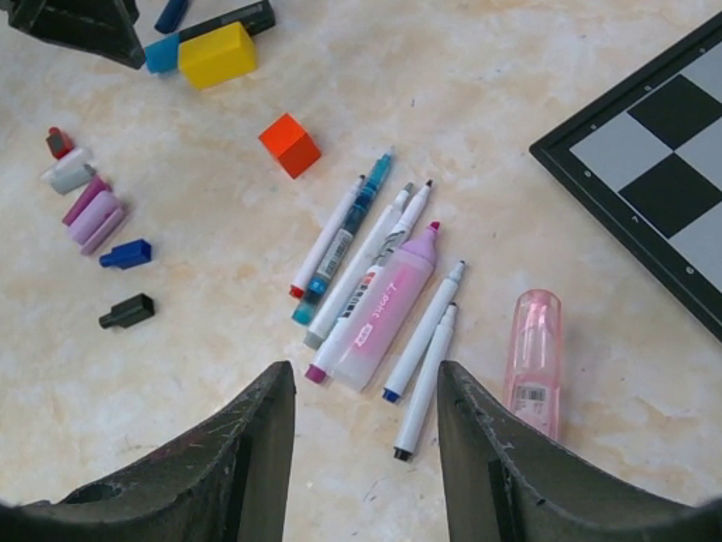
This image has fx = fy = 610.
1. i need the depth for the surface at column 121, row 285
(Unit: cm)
40.7 centimeters or so.
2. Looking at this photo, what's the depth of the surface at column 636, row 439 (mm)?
It's about 269 millimeters away.
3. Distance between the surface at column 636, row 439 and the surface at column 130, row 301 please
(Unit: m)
About 0.298 meters, straight-line.
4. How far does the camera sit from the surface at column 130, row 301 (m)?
Roughly 0.384 meters from the viewpoint.
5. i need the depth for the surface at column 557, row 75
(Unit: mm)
368 millimeters.
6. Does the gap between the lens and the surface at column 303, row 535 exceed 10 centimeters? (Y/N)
Y
